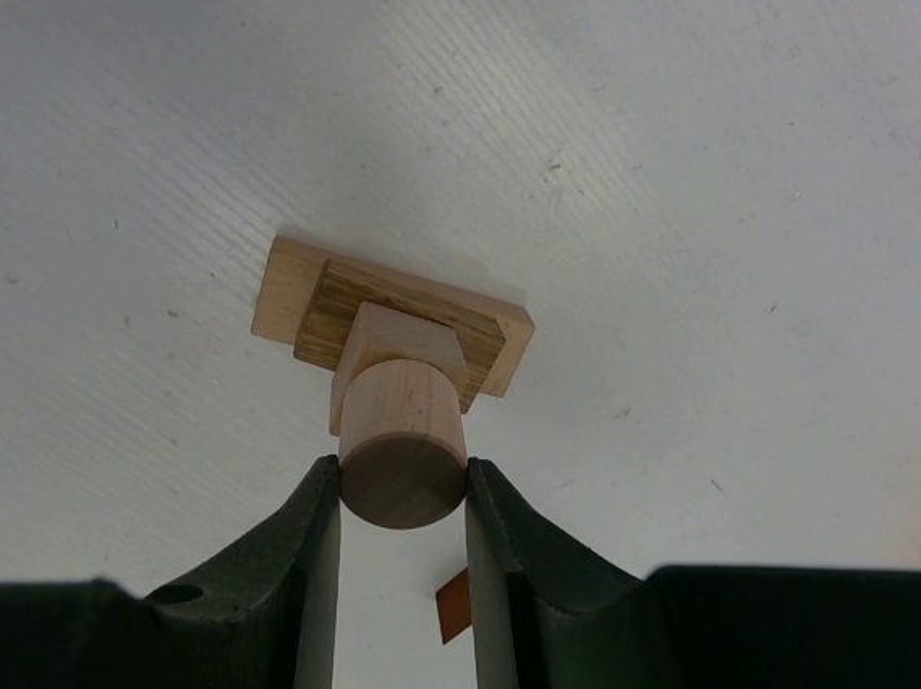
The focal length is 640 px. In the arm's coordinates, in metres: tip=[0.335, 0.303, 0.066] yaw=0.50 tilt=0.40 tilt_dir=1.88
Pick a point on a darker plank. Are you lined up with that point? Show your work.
Darker plank: pixel (479, 330)
Going straight down, the gripper lands at: (410, 455)
Gap right in the image ≈ 0.025 m
Gap up in the image ≈ 0.008 m
Image right, in the arm's axes = (cos(yaw), sin(yaw)) = (cos(0.50), sin(0.50)) = (0.878, 0.479)
Image up, in the arm's axes = (-sin(yaw), cos(yaw)) = (-0.479, 0.878)
Move = gap right × image right + gap up × image up = 0.025 × (0.878, 0.479) + 0.008 × (-0.479, 0.878) = (0.018, 0.019) m
Goal = tip + move = (0.335, 0.303) + (0.018, 0.019) = (0.353, 0.322) m
Distance to move = √(0.018² + 0.019²) = 0.026 m
Lined up (within 0.02 m)? 0.026 ≥ 0.02, so no
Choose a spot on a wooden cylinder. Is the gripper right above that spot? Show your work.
Wooden cylinder: pixel (403, 450)
Going straight down, the gripper lands at: (410, 455)
Gap right in the image ≈ -0.002 m
Gap up in the image ≈ 0.010 m
Image right, in the arm's axes = (cos(yaw), sin(yaw)) = (cos(0.50), sin(0.50)) = (0.878, 0.479)
Image up, in the arm's axes = (-sin(yaw), cos(yaw)) = (-0.479, 0.878)
Move = gap right × image right + gap up × image up = -0.002 × (0.878, 0.479) + 0.010 × (-0.479, 0.878) = (-0.007, 0.008) m
Goal = tip + move = (0.335, 0.303) + (-0.007, 0.008) = (0.328, 0.311) m
Distance to move = √((-0.007)² + 0.008²) = 0.011 m
Lined up (within 0.02 m)? 0.011 < 0.02, so yes
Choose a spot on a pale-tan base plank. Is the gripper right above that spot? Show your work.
Pale-tan base plank: pixel (285, 298)
Going straight down, the gripper lands at: (410, 455)
Gap right in the image ≈ -0.034 m
Gap up in the image ≈ 0.014 m
Image right, in the arm's axes = (cos(yaw), sin(yaw)) = (cos(0.50), sin(0.50)) = (0.878, 0.479)
Image up, in the arm's axes = (-sin(yaw), cos(yaw)) = (-0.479, 0.878)
Move = gap right × image right + gap up × image up = -0.034 × (0.878, 0.479) + 0.014 × (-0.479, 0.878) = (-0.037, -0.004) m
Goal = tip + move = (0.335, 0.303) + (-0.037, -0.004) = (0.298, 0.299) m
Distance to move = √((-0.037)² + (-0.004)²) = 0.037 m
Lined up (within 0.02 m)? 0.037 ≥ 0.02, so no
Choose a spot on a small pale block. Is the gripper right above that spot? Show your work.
Small pale block: pixel (390, 345)
Going straight down, the gripper lands at: (410, 455)
Gap right in the image ≈ -0.003 m
Gap up in the image ≈ 0.015 m
Image right, in the arm's axes = (cos(yaw), sin(yaw)) = (cos(0.50), sin(0.50)) = (0.878, 0.479)
Image up, in the arm's axes = (-sin(yaw), cos(yaw)) = (-0.479, 0.878)
Move = gap right × image right + gap up × image up = -0.003 × (0.878, 0.479) + 0.015 × (-0.479, 0.878) = (-0.010, 0.012) m
Goal = tip + move = (0.335, 0.303) + (-0.010, 0.012) = (0.325, 0.315) m
Distance to move = √((-0.010)² + 0.012²) = 0.016 m
Lined up (within 0.02 m)? 0.016 < 0.02, so yes
